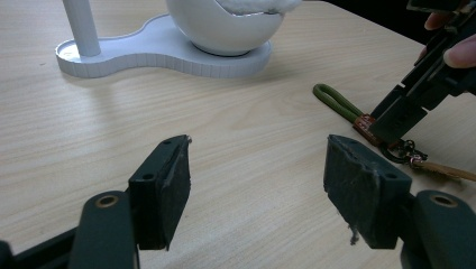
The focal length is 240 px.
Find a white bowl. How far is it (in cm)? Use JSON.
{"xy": [225, 34], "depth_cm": 23.9}
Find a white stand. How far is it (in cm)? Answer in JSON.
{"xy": [91, 57], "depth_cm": 23.3}
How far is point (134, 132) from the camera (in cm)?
18.9
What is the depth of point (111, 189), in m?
0.150
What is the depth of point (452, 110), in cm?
30.7
